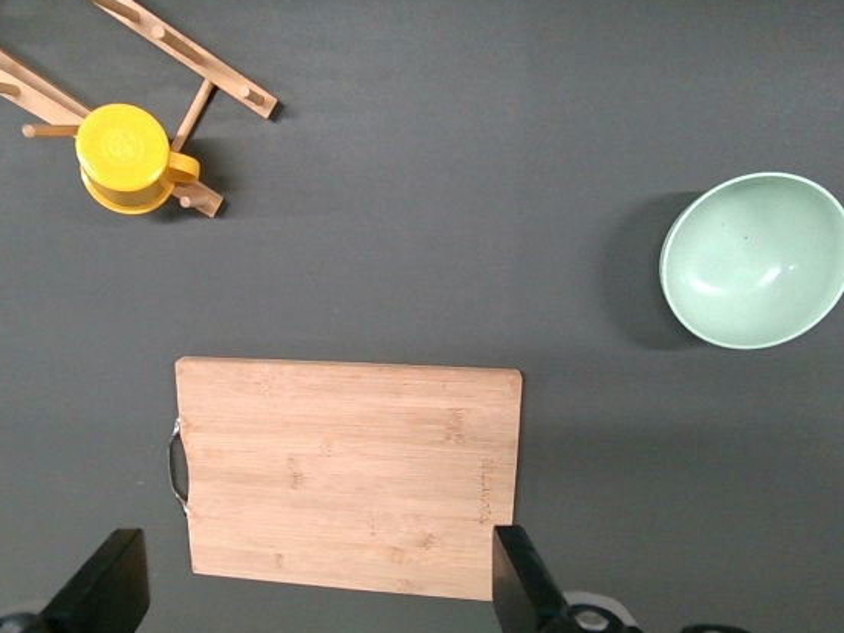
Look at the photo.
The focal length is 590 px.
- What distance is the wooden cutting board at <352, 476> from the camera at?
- Depth: 57.9 centimeters.
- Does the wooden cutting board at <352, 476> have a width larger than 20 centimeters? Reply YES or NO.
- YES
